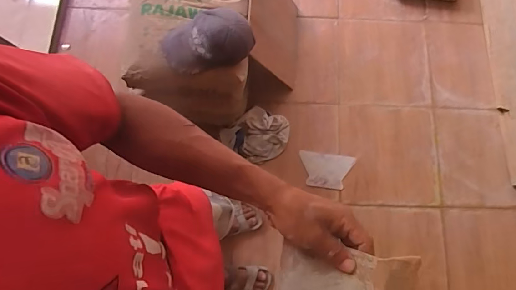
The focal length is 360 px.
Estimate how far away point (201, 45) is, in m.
1.02
